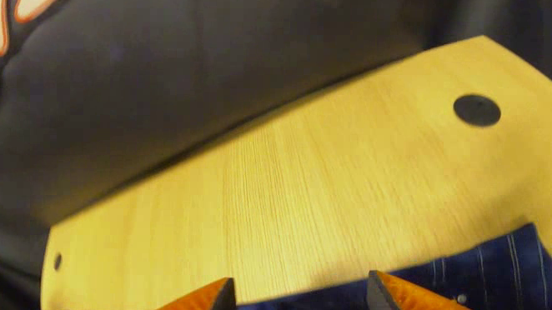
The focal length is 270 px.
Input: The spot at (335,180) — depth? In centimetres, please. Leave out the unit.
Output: 28.1
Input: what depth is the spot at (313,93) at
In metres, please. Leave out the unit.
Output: 0.392
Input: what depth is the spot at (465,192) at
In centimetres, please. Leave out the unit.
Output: 20.4
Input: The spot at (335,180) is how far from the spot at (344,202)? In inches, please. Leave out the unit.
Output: 1.2
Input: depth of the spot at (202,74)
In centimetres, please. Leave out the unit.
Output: 31.3
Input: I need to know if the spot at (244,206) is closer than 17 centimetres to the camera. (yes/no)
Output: no
